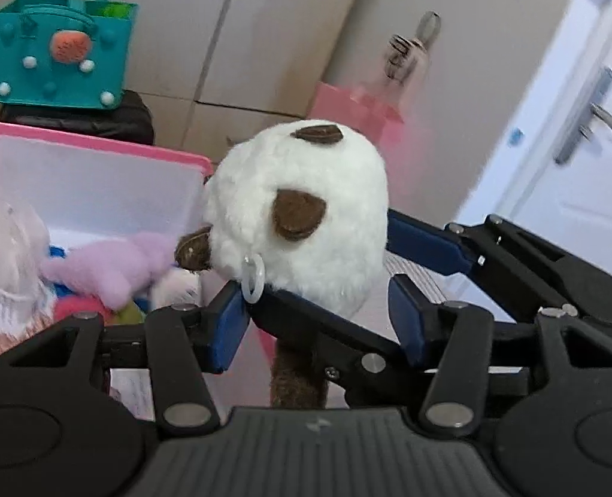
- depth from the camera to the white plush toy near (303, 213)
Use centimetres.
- 12.9 cm
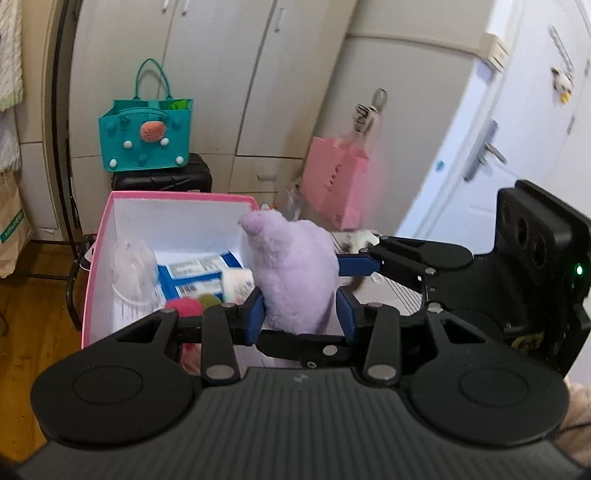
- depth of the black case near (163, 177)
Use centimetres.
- 79.9 cm
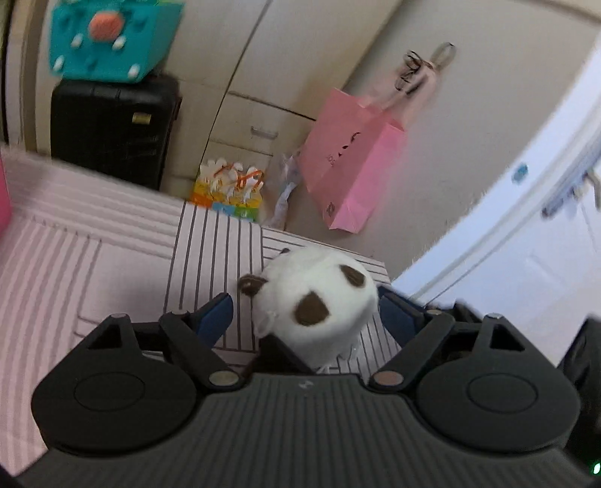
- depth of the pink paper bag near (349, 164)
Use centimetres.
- 57.6 cm
